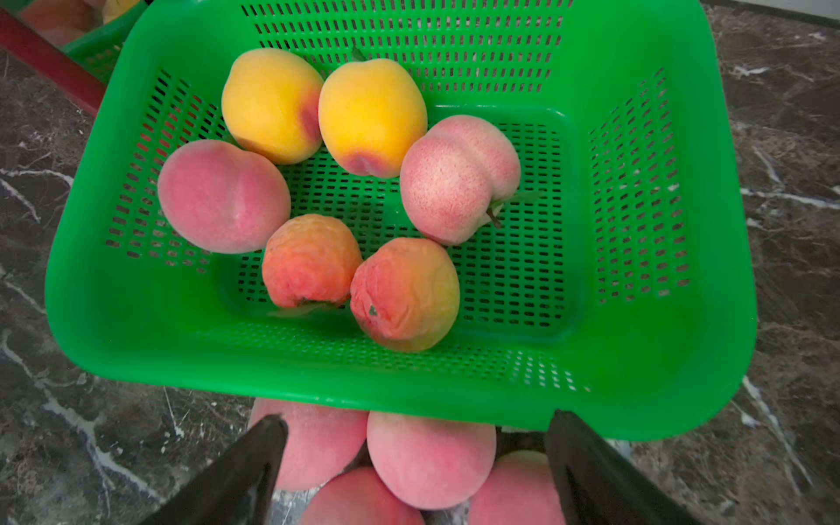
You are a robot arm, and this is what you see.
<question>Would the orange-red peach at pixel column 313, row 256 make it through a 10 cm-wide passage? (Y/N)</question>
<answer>Y.</answer>
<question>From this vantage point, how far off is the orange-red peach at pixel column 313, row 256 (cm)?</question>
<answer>18.7 cm.</answer>
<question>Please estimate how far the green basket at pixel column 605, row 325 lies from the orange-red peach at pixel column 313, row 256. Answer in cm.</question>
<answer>20.1 cm.</answer>
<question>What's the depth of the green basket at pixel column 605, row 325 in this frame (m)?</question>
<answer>0.202 m.</answer>
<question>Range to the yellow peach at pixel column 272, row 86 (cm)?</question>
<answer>21.2 cm.</answer>
